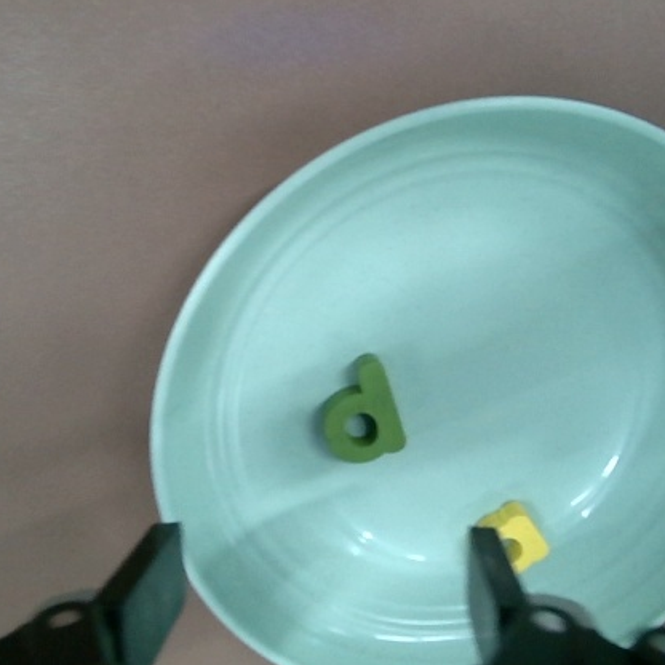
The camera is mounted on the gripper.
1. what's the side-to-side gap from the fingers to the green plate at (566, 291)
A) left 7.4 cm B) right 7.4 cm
B
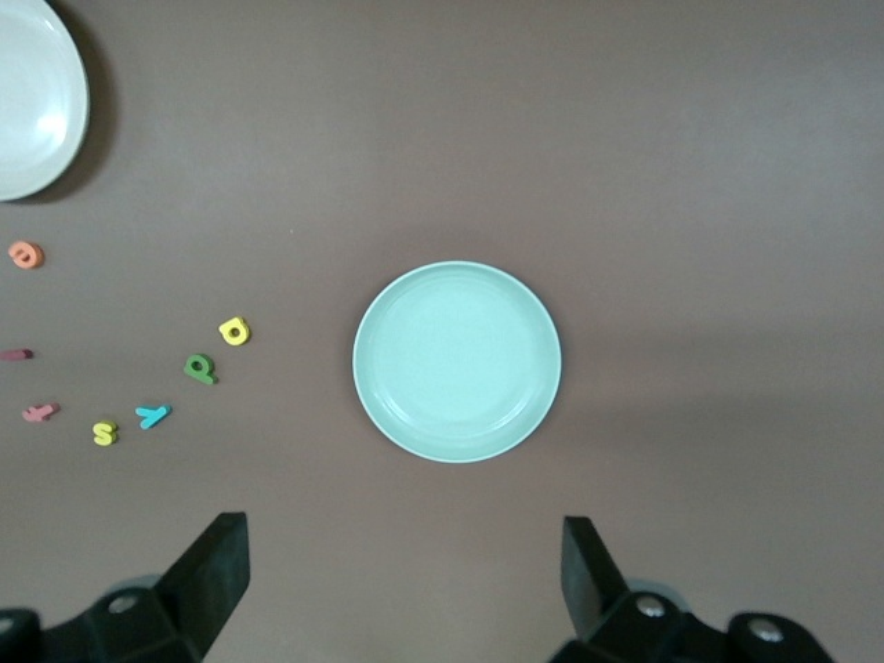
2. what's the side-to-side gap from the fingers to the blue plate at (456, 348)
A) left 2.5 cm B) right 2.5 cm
B
